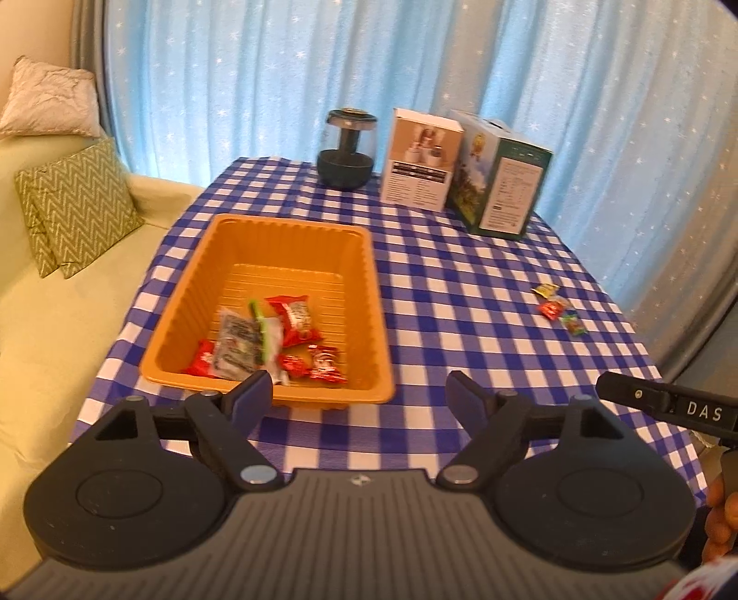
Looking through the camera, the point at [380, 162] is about 821 mm away.
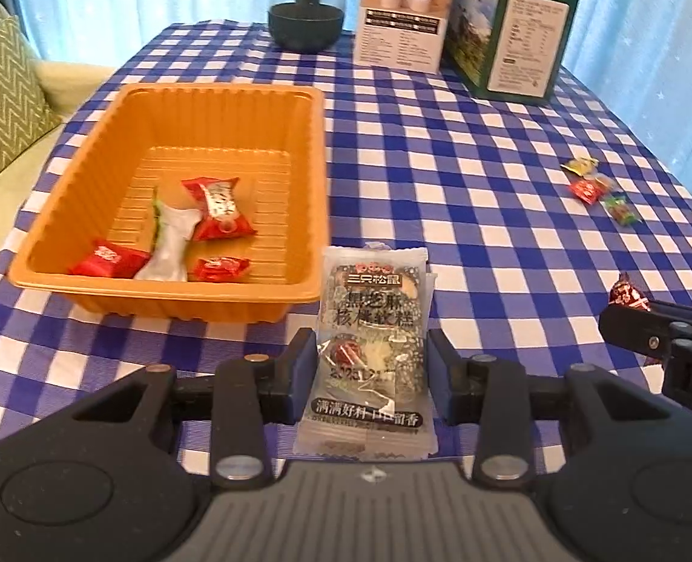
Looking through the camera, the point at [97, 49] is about 1060 mm away.
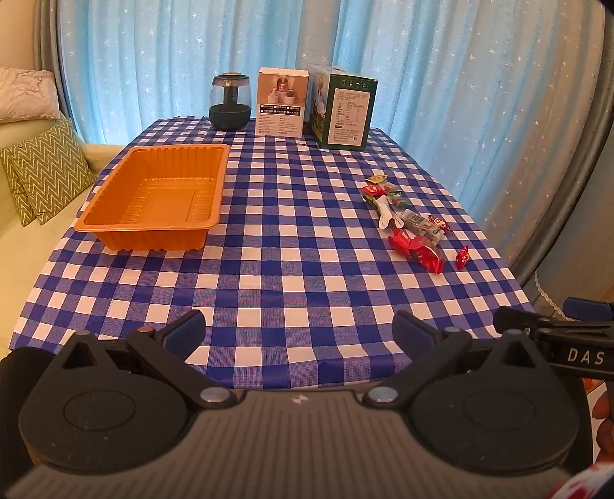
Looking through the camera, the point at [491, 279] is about 411 mm away.
